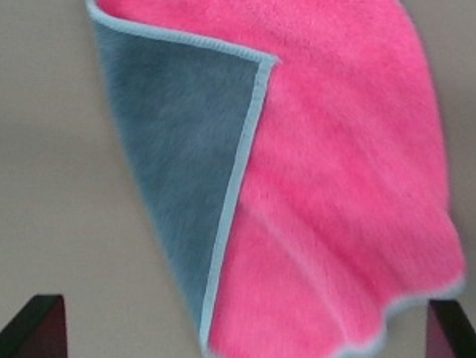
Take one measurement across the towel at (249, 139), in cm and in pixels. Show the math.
Real size: about 16.3 cm
Edge pixels: (138, 183), (429, 69)
Apparent size = sqrt((429 - 138)^2 + (183 - 69)^2) = 313 px
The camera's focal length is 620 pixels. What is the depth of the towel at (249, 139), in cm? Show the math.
Distance from the camera = focal length * real size / apparent size = 620 * 16.3 / 313 = 32.3 cm
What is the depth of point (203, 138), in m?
0.320
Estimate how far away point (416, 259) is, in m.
0.331
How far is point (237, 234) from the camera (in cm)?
33.2
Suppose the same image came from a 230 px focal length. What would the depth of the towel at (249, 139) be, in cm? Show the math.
Distance from the camera = focal length * real size / apparent size = 230 * 16.3 / 313 = 12.0 cm
